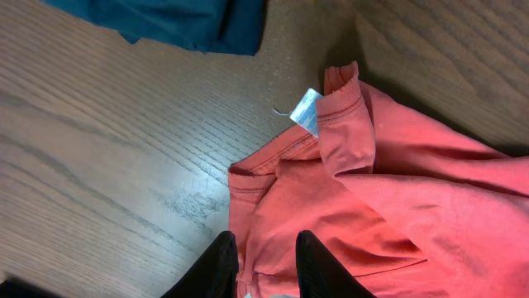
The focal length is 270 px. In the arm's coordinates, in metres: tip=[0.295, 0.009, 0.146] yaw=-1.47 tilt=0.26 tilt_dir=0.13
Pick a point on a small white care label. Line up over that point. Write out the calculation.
Small white care label: at (303, 116)
Where the gripper would land: (267, 152)
Offset right in the picture ≈ 0.033 m
Offset up in the picture ≈ 0.034 m
Picture right, in the arm's axes = (cos(yaw), sin(yaw)) = (cos(-1.47), sin(-1.47)) = (0.101, -0.995)
Picture up, in the arm's axes = (-sin(yaw), cos(yaw)) = (0.995, 0.101)
Move = offset right · picture right + offset up · picture up = 0.033 · (0.101, -0.995) + 0.034 · (0.995, 0.101) = (0.037, -0.029) m
Target = tip + move = (0.295, 0.009) + (0.037, -0.029) = (0.332, -0.020) m
Length of the move = √(0.037² + (-0.029)²) = 0.047 m
Lined up before moving (within 0.02 m)? 0.047 ≥ 0.02, so no
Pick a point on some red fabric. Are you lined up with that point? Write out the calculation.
Red fabric: at (408, 197)
Where the gripper would land: (267, 152)
Offset right in the picture ≈ 0.119 m
Offset up in the picture ≈ -0.031 m
Picture right, in the arm's axes = (cos(yaw), sin(yaw)) = (cos(-1.47), sin(-1.47)) = (0.101, -0.995)
Picture up, in the arm's axes = (-sin(yaw), cos(yaw)) = (0.995, 0.101)
Move = offset right · picture right + offset up · picture up = 0.119 · (0.101, -0.995) + (-0.031) · (0.995, 0.101) = (-0.019, -0.122) m
Target = tip + move = (0.295, 0.009) + (-0.019, -0.122) = (0.276, -0.113) m
Length of the move = √((-0.019)² + (-0.122)²) = 0.123 m
Lined up (within 0.02 m)? 0.123 ≥ 0.02, so no
